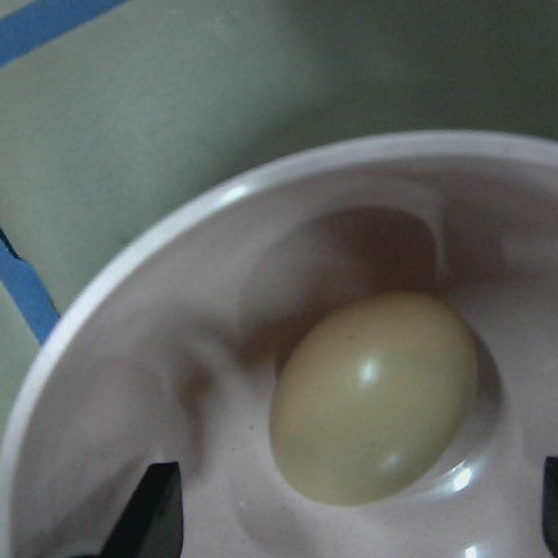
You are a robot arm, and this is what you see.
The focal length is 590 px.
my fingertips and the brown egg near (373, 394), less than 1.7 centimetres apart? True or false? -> False.
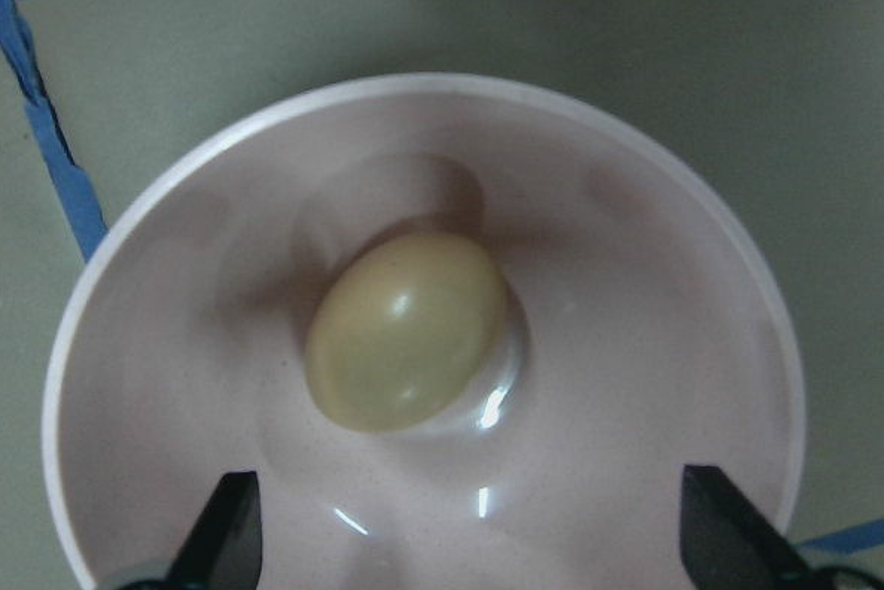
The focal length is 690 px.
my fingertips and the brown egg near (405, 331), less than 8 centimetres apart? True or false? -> True.
